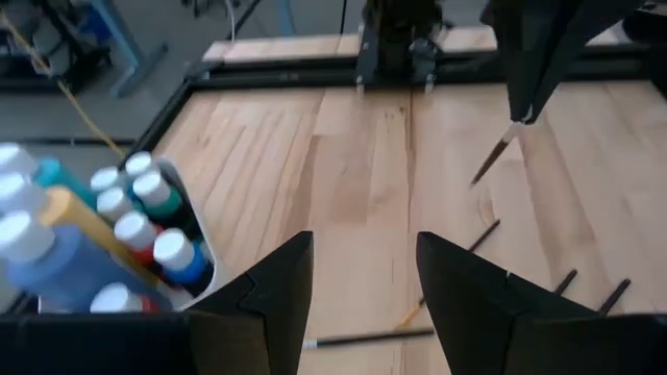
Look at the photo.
Operator: 5 cm forward along the gripper axis — would that still leave it short of the bottle @ x=60, y=267? Return JSON.
Robot: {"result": true}
Operator: wrist camera vertical offset from the gripper axis to the bottle @ x=60, y=267
Give it in cm. Return JSON. Positive means down.
Robot: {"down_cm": 7.1}
Operator: Left or right of the claw is the bottle @ x=60, y=267? Return JSON.
Robot: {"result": "left"}
